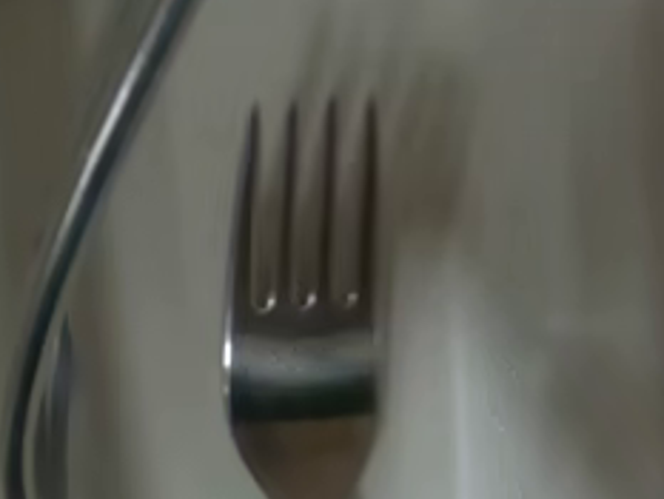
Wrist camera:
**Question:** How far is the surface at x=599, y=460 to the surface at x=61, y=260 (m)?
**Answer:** About 0.087 meters, straight-line.

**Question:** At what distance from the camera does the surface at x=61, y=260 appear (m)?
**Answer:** 0.141 meters.

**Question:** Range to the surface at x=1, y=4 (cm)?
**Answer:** Depth: 13.8 centimeters.

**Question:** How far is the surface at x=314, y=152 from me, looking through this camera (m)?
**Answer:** 0.140 meters from the camera.

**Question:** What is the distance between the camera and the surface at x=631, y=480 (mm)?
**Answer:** The camera is 146 millimeters from the surface at x=631, y=480.

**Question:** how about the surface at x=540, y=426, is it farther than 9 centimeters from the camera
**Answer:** yep

